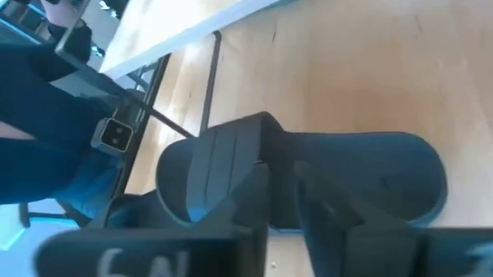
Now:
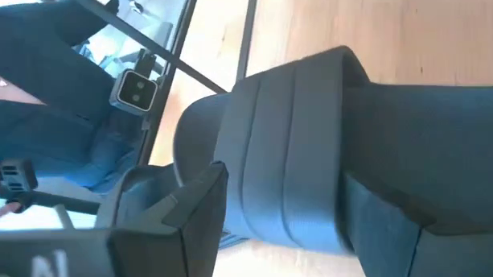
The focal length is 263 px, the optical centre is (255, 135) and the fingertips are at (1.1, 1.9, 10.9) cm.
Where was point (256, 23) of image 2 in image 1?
[215, 85]
